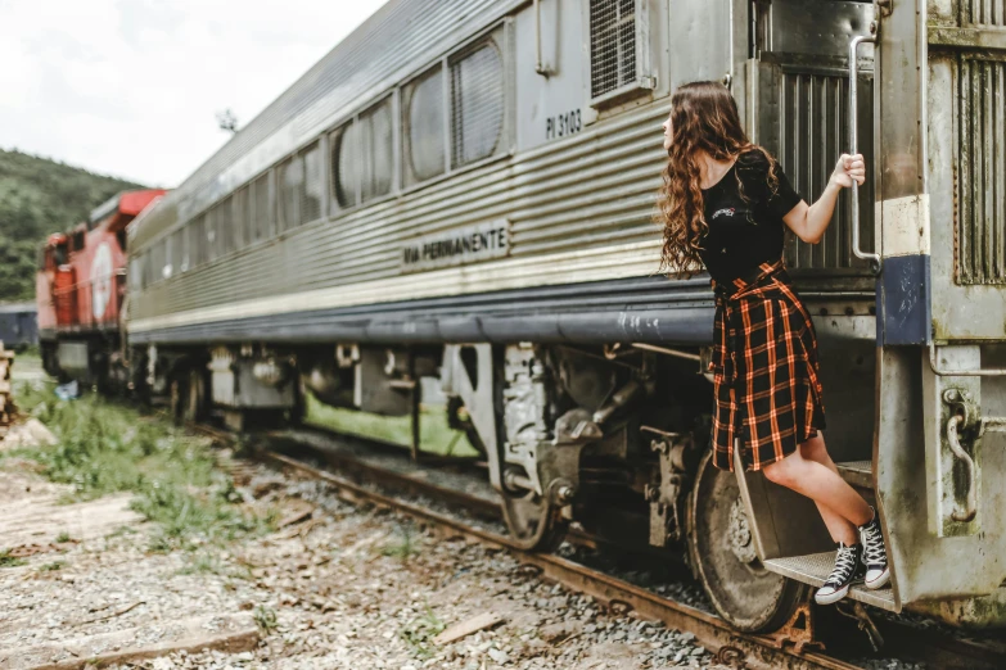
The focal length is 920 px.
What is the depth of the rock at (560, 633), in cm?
437.9
